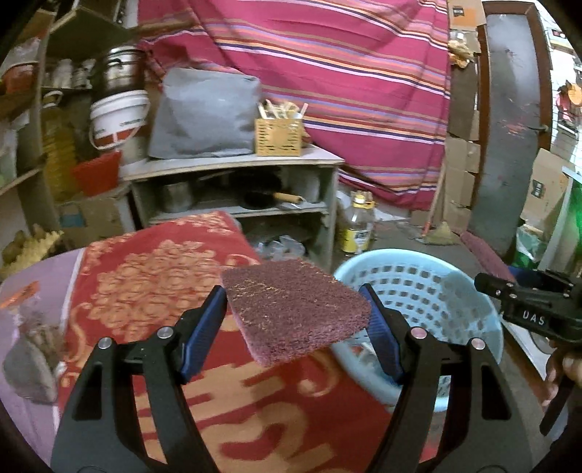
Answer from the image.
(1) From where this photo was taken, how far away is the red cloth at pixel <146, 283>?
Solution: About 272 millimetres.
(2) What's the straight distance from the red cloth at pixel <146, 283> over to the point at <413, 176>?
Solution: About 1446 millimetres.
(3) Find the depth of the point at <272, 233>.
Solution: About 1012 millimetres.
(4) am i right that the point at <159, 73> is further from camera than the point at <413, 176>
Solution: No.
(5) Compute the depth of the point at <289, 159> in camera coordinates.
Solution: About 690 millimetres.
(6) Which is nearer to us in this shot, the point at <309, 420> or the point at <353, 175>?
Solution: The point at <309, 420>.
(7) Tell me if the point at <337, 182> is beyond 500 millimetres from the camera.
Solution: Yes.
